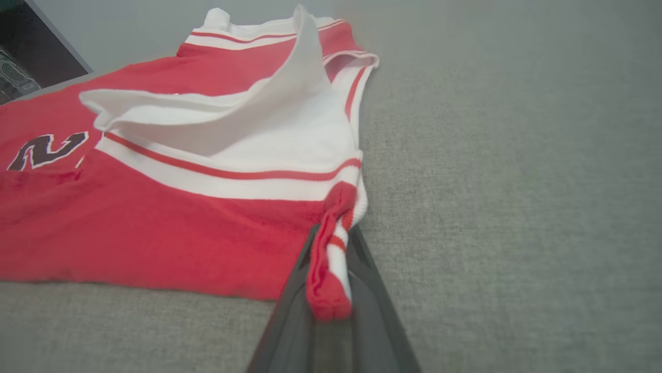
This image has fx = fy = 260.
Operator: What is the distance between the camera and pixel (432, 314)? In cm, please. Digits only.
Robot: 8.4
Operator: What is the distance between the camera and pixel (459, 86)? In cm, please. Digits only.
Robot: 14.4
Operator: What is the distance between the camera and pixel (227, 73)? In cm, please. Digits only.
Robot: 20.0
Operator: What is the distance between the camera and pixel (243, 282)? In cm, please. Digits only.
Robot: 9.7
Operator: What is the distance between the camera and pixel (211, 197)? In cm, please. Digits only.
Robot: 11.5
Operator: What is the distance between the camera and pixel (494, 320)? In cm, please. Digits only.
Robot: 8.0
